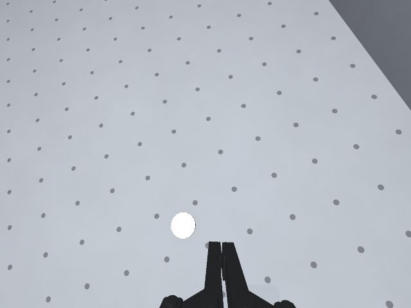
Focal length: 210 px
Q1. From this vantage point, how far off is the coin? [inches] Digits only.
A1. 7.8

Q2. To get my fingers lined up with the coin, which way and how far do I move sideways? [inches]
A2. left: 1.2

